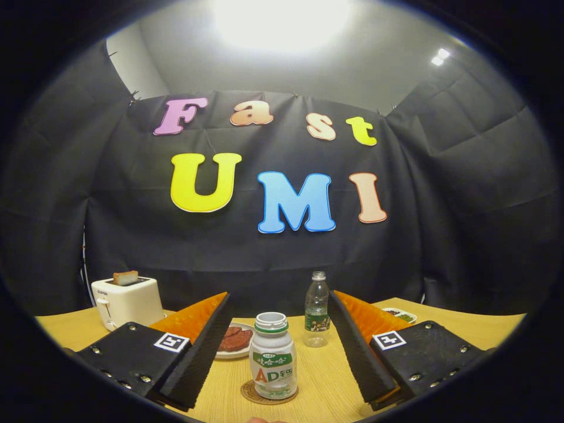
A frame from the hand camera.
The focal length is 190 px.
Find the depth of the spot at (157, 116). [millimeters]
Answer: Approx. 785 millimeters
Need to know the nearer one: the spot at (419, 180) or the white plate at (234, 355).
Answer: The white plate at (234, 355)
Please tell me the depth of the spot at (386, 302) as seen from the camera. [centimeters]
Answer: Approx. 58.6 centimeters
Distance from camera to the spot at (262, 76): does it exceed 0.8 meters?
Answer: Yes
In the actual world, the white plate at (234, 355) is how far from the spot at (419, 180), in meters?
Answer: Approx. 1.201 meters
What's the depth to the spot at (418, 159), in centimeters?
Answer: Approx. 87.0 centimeters
